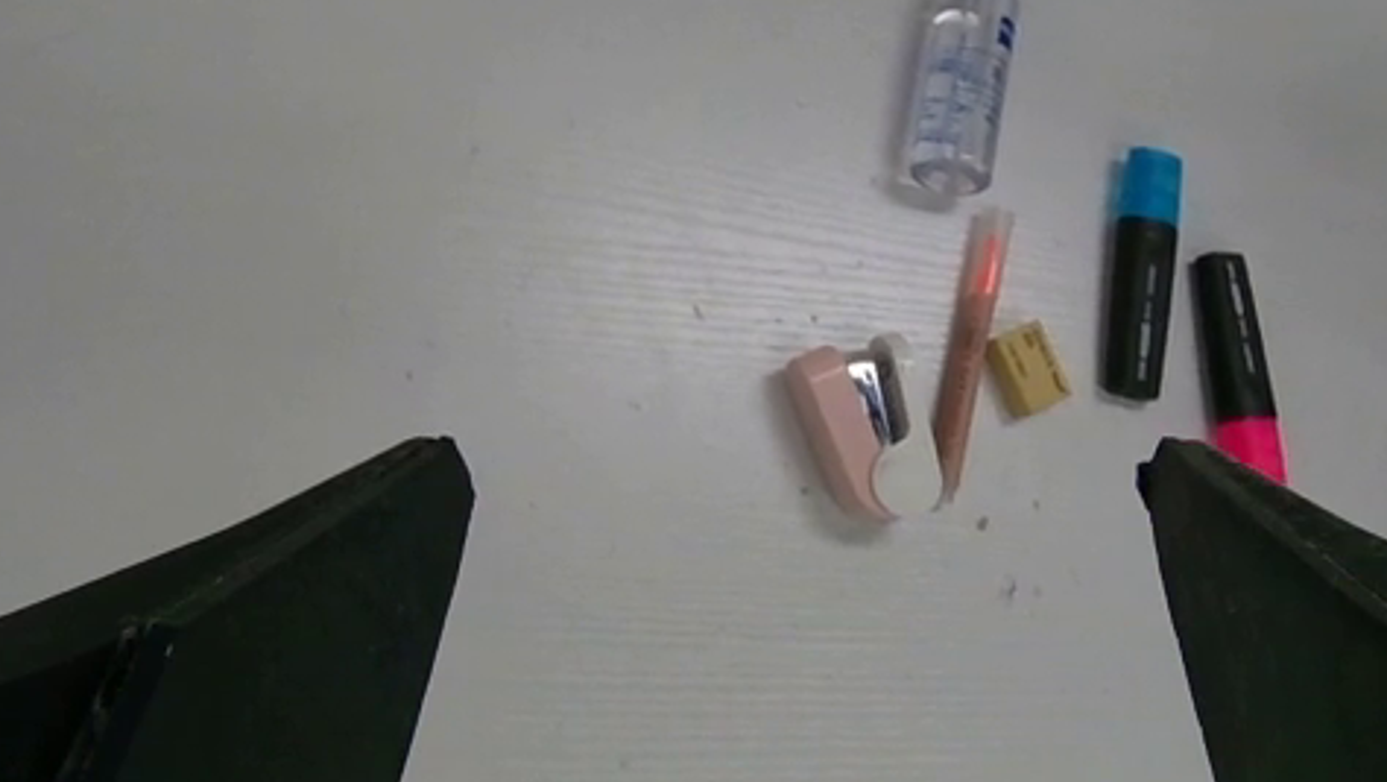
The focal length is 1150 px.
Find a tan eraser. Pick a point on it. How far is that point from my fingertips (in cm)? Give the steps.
Where the fingertips would meet: at (805, 464), depth ≈ 14.9 cm
Tan eraser: at (1025, 370), depth ≈ 43.4 cm
Ahead = object depth - fingertip depth = 43.4 - 14.9 = 28.5 cm
Right of the fingertips ≈ 7.2 cm
Down from the fingertips ≈ -0.4 cm
Total distance = sqrt(ahead^2 + right^2 + down^2) = sqrt(28.5^2 + 7.2^2 + (-0.4)^2) = 29.4 cm
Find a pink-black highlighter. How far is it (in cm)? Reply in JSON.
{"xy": [1239, 370], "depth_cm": 47.0}
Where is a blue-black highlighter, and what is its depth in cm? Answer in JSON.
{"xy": [1142, 273], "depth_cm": 46.0}
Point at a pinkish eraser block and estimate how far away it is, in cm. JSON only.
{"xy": [864, 432], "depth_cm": 38.9}
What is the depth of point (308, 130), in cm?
36.5
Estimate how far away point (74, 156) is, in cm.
33.8
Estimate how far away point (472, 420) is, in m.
0.365
